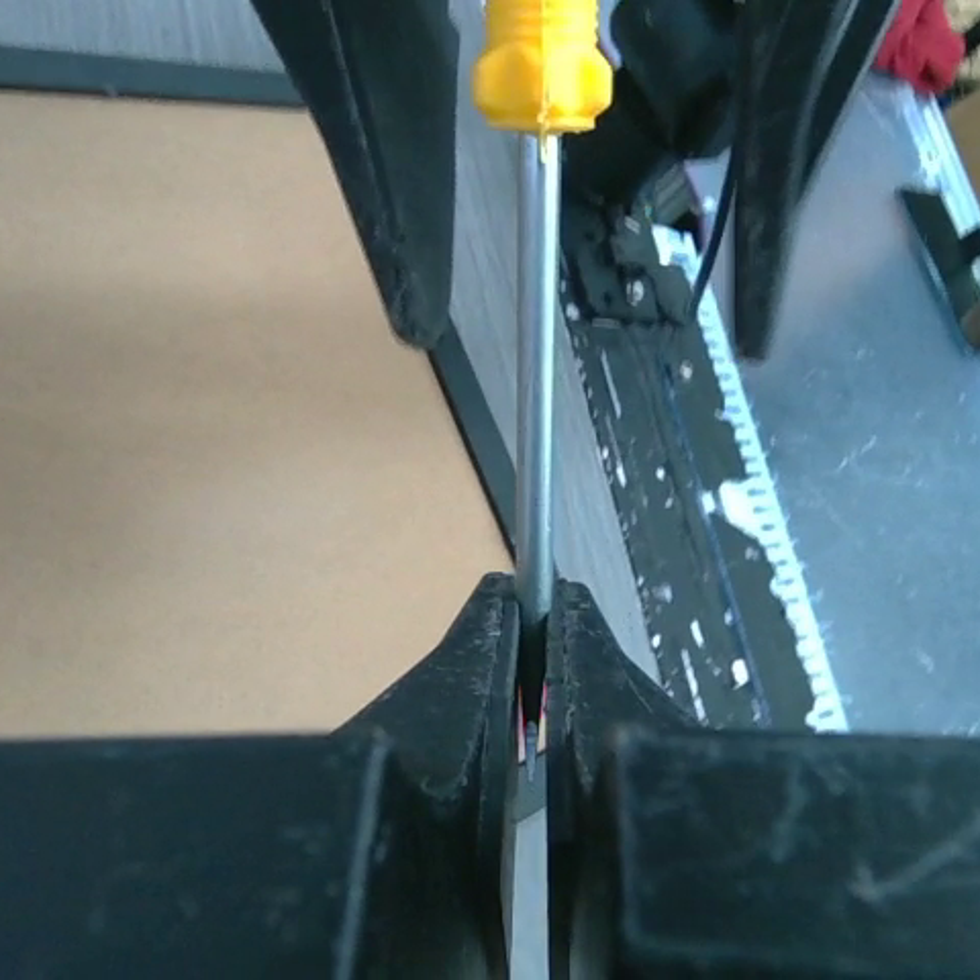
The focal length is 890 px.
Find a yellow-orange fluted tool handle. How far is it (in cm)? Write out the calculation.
Pixel: (540, 76)
Edges: (474, 68), (611, 68)
Apparent span = 611 − 474 = 137 px
True span ≈ 1.6 cm
Distance = focal length × true span / apparent span = 890 × 1.6 / 137 = 10.4 cm
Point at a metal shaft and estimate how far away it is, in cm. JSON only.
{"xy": [540, 148], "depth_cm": 10.5}
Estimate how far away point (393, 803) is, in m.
0.040
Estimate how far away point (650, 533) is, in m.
0.465
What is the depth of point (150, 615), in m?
0.290
